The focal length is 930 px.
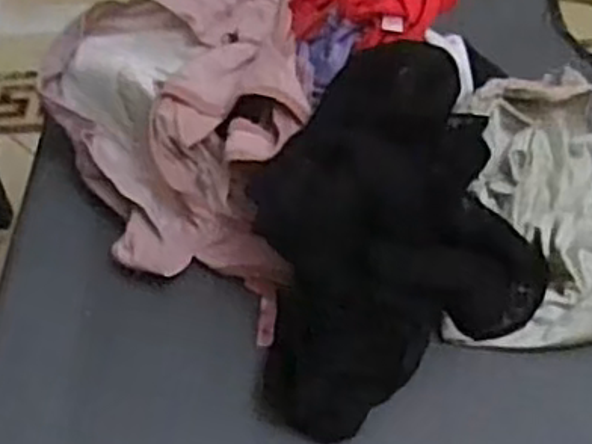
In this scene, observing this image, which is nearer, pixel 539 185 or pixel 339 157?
pixel 339 157

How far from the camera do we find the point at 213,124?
2.249ft

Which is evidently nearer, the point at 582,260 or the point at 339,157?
the point at 339,157

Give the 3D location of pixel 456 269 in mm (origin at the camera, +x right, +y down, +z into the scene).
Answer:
(115, 34, 661)

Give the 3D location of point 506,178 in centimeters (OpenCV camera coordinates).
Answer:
(15.6, -3.2, 68.7)

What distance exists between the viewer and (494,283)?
660mm

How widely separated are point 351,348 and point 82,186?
10.72 inches

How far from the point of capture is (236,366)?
2.203 feet

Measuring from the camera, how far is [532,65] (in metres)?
0.82

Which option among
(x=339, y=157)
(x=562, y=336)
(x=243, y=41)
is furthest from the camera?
(x=243, y=41)

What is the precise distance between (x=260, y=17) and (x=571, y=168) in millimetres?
268

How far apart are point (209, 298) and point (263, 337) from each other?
2.20 inches

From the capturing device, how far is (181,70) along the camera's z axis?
691mm

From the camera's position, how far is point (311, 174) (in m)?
0.59

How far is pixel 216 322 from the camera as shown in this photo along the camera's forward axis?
686 mm

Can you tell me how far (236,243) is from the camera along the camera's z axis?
70.2 centimetres

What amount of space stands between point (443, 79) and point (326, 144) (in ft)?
0.44

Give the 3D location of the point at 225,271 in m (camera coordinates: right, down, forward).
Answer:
(-0.053, 0.037, 0.702)

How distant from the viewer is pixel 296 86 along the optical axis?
675 mm

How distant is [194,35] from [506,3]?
1.089 feet

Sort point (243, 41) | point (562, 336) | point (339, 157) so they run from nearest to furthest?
point (339, 157), point (562, 336), point (243, 41)

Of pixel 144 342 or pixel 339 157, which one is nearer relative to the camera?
pixel 339 157

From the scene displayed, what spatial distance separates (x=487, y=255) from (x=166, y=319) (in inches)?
9.37
